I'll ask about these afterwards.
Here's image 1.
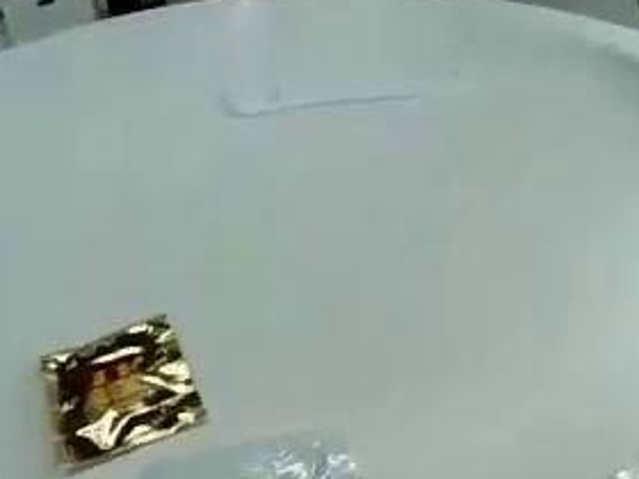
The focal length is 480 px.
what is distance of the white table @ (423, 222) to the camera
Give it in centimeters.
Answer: 28.1
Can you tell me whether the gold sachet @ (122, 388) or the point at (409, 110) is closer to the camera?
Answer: gold sachet @ (122, 388)
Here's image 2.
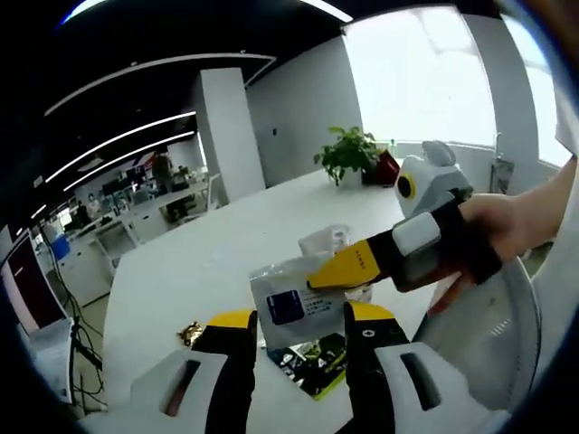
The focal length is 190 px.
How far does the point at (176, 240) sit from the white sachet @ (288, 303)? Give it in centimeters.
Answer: 91.6
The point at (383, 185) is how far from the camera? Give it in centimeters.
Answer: 98.4
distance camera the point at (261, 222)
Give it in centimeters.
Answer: 83.1
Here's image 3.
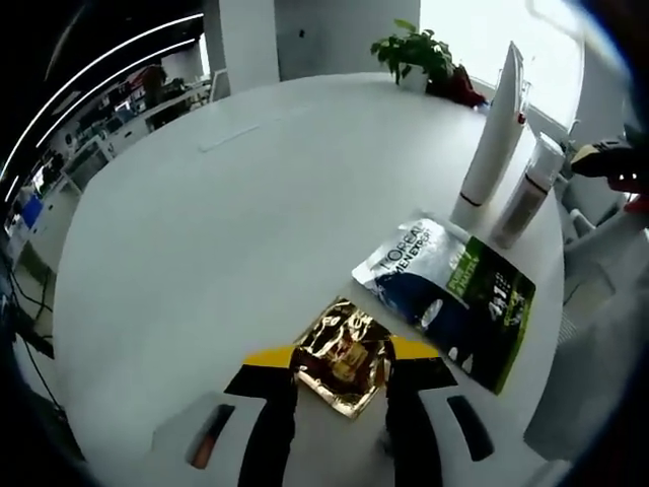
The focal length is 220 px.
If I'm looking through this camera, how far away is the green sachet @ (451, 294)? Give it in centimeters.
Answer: 14.4
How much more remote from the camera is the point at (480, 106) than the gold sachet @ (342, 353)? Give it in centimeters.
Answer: 49.9
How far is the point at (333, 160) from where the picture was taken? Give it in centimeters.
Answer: 27.1
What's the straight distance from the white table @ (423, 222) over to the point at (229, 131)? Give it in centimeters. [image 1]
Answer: 17.3
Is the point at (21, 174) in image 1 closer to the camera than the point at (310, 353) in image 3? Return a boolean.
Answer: False
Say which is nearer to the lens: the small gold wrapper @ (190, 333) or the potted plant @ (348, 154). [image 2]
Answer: small gold wrapper
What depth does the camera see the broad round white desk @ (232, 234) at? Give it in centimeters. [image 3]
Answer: 19.2
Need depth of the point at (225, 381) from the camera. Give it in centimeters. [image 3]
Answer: 11.1
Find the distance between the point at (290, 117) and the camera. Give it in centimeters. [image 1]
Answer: 38.8
